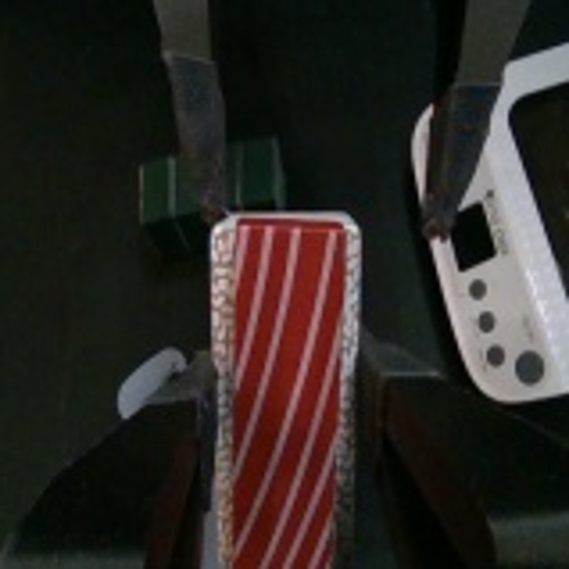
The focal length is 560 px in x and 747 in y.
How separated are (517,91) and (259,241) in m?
0.268

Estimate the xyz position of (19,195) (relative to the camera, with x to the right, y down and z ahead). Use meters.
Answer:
(-0.213, -0.054, 0.442)

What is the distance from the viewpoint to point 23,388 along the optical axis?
37.9 cm

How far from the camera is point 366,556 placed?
292 millimetres

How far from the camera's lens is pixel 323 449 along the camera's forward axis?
0.132m

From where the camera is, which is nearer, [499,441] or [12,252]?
[499,441]

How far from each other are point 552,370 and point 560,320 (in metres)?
0.020

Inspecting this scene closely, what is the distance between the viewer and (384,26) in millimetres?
415

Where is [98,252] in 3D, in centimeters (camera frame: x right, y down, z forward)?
(-13.6, -1.8, 40.5)

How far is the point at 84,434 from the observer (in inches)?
14.03

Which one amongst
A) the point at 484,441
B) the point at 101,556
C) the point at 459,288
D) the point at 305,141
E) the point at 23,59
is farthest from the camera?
the point at 23,59

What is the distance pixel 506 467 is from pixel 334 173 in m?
0.302

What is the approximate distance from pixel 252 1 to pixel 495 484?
42.2cm

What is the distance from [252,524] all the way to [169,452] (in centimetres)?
5.0

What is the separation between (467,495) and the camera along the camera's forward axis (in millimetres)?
81

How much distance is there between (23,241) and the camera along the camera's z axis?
42.4 cm

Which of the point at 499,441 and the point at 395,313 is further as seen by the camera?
the point at 395,313

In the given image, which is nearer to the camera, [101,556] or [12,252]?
[101,556]

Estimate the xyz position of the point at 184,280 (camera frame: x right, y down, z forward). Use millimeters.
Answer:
(-68, -2, 380)

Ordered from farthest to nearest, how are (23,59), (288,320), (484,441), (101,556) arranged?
1. (23,59)
2. (288,320)
3. (484,441)
4. (101,556)

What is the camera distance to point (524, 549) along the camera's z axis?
7.2 cm

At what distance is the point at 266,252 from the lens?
0.407 feet

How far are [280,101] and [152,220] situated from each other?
0.118 meters
